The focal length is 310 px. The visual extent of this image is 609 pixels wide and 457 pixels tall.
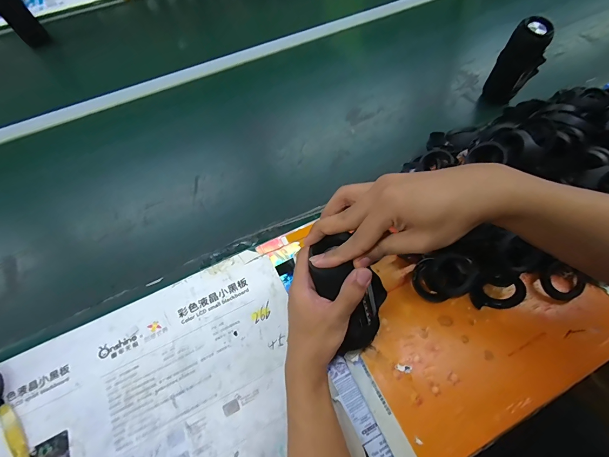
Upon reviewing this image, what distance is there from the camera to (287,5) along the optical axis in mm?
1288

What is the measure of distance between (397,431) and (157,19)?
57.94 inches

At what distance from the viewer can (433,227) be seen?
26.9 cm

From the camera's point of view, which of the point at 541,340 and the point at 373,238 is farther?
the point at 541,340

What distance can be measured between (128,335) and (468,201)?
47.3 cm

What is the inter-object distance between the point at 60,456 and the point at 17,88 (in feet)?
4.672

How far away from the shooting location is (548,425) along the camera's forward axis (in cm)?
43.3

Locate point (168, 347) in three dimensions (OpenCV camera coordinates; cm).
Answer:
(-19.0, 16.8, 43.8)

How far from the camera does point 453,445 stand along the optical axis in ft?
1.154

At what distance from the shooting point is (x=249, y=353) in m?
0.426

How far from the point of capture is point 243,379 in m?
0.410

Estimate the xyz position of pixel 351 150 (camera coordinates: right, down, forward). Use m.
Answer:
(0.097, -0.159, 0.635)

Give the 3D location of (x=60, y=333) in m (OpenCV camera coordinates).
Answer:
(-0.348, 0.151, 0.450)

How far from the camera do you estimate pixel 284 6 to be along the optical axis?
129.0cm

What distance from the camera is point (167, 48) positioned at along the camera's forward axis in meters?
1.282

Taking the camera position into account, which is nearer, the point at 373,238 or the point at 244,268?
the point at 373,238

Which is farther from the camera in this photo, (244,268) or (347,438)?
(244,268)

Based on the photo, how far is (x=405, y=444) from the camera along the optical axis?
357 mm

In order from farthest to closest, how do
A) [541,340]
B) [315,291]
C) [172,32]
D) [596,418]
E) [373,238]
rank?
[172,32]
[596,418]
[541,340]
[315,291]
[373,238]

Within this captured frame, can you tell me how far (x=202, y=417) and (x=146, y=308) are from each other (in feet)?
0.591

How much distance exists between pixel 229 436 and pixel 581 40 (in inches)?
46.48

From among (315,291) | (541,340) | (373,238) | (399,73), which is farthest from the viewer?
(399,73)

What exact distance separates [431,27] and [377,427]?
1.122 m
